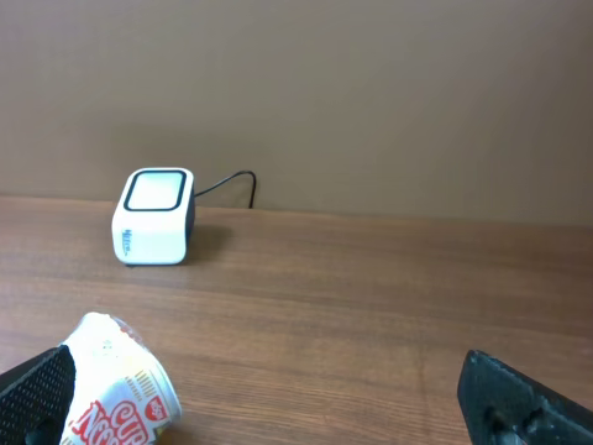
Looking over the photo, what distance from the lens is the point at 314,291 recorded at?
44.6 cm

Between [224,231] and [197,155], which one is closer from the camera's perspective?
[224,231]

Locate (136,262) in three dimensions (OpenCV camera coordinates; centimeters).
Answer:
(-19.7, 4.9, 47.8)

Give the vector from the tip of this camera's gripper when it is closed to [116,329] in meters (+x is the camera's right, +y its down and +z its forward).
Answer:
(-0.105, 0.032, 0.146)

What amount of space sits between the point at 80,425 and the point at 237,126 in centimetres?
46.2

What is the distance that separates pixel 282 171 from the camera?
0.615 metres

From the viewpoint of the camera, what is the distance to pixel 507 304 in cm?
43.6

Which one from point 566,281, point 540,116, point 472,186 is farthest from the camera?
point 472,186

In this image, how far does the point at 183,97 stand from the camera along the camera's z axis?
57.8 cm

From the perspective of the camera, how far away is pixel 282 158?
606 mm

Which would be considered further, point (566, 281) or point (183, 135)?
point (183, 135)

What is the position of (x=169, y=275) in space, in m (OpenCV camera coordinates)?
(-0.150, 0.062, 0.465)

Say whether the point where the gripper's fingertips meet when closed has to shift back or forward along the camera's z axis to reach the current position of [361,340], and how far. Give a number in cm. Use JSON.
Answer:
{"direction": "forward", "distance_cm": 28.1}

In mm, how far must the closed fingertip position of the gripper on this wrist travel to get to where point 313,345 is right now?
285

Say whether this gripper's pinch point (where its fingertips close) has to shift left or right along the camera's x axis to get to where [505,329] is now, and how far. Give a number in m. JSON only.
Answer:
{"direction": "right", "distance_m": 0.207}

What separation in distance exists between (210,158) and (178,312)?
0.287m

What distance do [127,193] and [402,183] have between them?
15.24 inches

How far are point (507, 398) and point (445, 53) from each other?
531 millimetres

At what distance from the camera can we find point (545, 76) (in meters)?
0.526

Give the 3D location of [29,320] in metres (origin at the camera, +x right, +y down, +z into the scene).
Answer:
(-0.269, 0.099, 0.382)

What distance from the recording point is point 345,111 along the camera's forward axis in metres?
0.567

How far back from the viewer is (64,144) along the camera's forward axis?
627 millimetres

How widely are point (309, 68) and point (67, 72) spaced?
1.194 feet

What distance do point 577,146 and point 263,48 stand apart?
0.442 meters

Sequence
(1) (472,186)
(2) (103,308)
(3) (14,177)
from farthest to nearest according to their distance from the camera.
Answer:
(3) (14,177)
(1) (472,186)
(2) (103,308)

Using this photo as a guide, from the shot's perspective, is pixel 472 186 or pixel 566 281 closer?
pixel 566 281

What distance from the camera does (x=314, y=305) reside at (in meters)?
0.422
